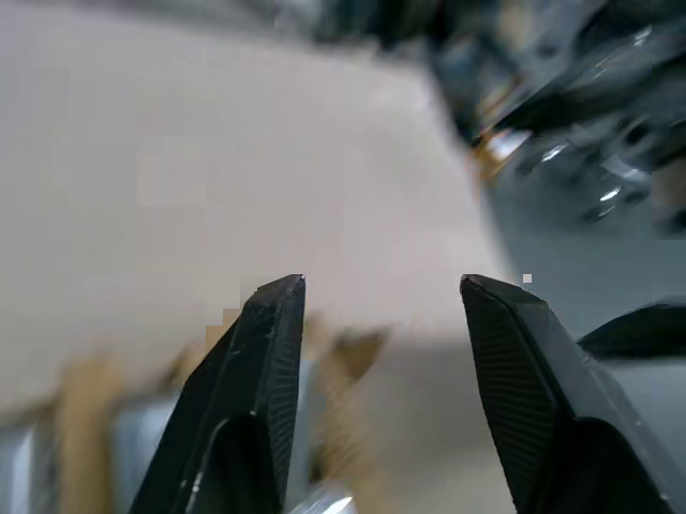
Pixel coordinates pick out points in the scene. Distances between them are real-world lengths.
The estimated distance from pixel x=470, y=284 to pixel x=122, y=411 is 132 millimetres.
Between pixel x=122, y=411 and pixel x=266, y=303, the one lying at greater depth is pixel x=122, y=411.
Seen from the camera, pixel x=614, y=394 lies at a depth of 61 millimetres.
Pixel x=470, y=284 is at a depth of 96 millimetres.
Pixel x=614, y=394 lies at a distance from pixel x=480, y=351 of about 29 millimetres.
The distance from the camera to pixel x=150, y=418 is 151 millimetres.
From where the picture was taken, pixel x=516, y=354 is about 69 millimetres away.
